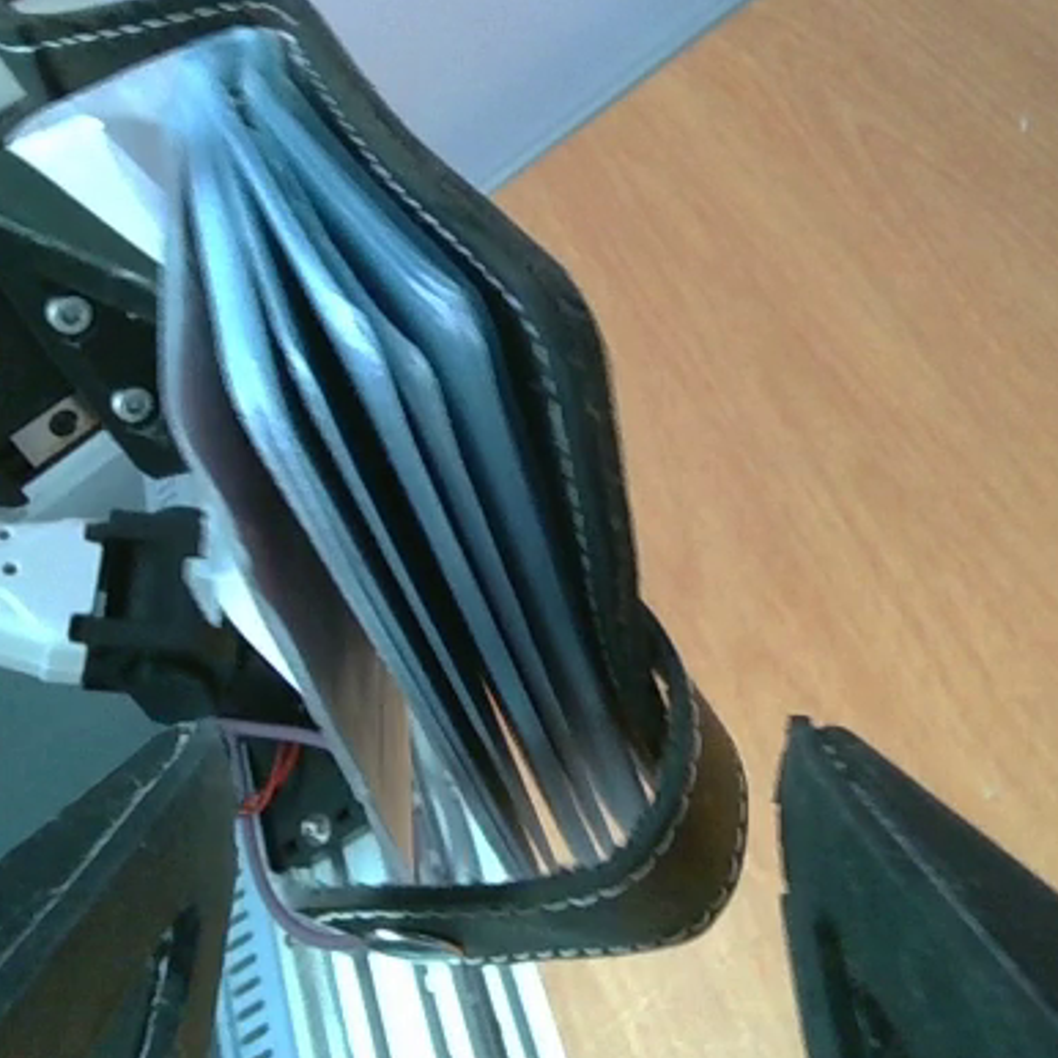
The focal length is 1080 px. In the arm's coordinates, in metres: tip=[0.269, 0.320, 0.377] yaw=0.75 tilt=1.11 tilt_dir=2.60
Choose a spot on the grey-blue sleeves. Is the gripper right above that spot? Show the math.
Grey-blue sleeves: pixel (417, 437)
Where the gripper would land: (603, 827)
Offset right in the image ≈ 0.000 m
Offset up in the image ≈ 0.027 m
Image right, in the arm's axes = (cos(yaw), sin(yaw)) = (cos(0.75), sin(0.75)) = (0.732, 0.682)
Image up, in the arm's axes = (-sin(yaw), cos(yaw)) = (-0.682, 0.732)
Move = offset right × image right + offset up × image up = 0.000 × (0.732, 0.682) + 0.027 × (-0.682, 0.732) = (-0.018, 0.020) m
Goal = tip + move = (0.269, 0.320) + (-0.018, 0.020) = (0.251, 0.340) m
Length of the move = √((-0.018)² + 0.020²) = 0.027 m
Lined up (within 0.02 m)? 0.027 ≥ 0.02, so no
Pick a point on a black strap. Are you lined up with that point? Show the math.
Black strap: pixel (590, 905)
Where the gripper would land: (603, 827)
Offset right in the image ≈ -0.003 m
Offset up in the image ≈ -0.007 m
Image right, in the arm's axes = (cos(yaw), sin(yaw)) = (cos(0.75), sin(0.75)) = (0.732, 0.682)
Image up, in the arm's axes = (-sin(yaw), cos(yaw)) = (-0.682, 0.732)
Move = offset right × image right + offset up × image up = -0.003 × (0.732, 0.682) + (-0.007) × (-0.682, 0.732) = (0.003, -0.007) m
Goal = tip + move = (0.269, 0.320) + (0.003, -0.007) = (0.272, 0.313) m
Length of the move = √(0.003² + (-0.007)²) = 0.008 m
Lined up (within 0.02 m)? 0.008 < 0.02, so yes
